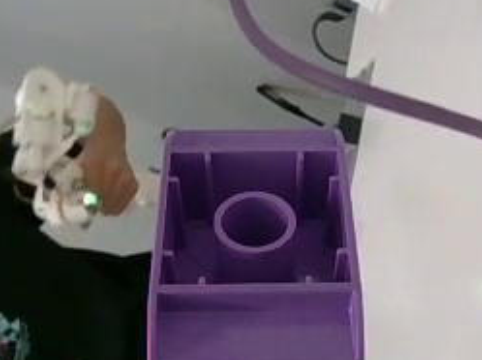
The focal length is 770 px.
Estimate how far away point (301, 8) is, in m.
1.58
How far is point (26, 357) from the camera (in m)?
1.04
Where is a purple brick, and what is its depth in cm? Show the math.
Position in the image: (256, 289)
Endpoints: (152, 290), (361, 287)
Size in the image = sqrt((361 - 152)^2 + (290 - 287)^2) = 209 px
Physical size: about 3.1 cm
Distance from the camera = focal length * physical size / size in the image = 770 * 3.1 / 209 = 11.4 cm
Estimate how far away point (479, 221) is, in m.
0.51
